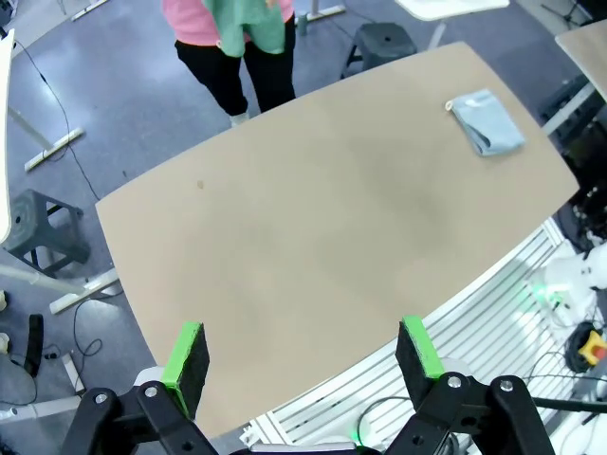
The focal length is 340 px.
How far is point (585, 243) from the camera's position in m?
1.679

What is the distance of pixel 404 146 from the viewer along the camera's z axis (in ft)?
2.596

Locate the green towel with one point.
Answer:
(251, 23)

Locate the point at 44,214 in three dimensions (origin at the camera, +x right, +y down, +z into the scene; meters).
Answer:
(-1.206, -0.090, 1.286)

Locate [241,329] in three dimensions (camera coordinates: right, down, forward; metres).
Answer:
(-0.122, 0.190, 0.663)

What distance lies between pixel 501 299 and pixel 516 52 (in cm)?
240.2

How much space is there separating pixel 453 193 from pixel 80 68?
2626 millimetres

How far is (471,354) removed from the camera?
2.565ft

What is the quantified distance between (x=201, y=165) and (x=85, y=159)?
1.488 m

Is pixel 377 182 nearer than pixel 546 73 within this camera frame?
Yes

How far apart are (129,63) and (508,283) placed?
2.500 metres

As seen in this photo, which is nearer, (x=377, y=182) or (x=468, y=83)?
(x=377, y=182)

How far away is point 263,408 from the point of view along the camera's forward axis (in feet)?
2.025

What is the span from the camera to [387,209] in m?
0.742

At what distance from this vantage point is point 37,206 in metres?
1.253

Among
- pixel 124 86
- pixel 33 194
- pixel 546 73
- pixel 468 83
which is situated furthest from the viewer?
pixel 546 73

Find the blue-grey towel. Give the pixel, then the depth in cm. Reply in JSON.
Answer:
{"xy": [486, 124], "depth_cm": 79.7}

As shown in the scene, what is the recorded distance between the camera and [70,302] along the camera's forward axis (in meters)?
1.498

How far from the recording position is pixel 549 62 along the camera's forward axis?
213.0 centimetres

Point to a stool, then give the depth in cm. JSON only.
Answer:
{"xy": [43, 228], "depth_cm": 125.1}
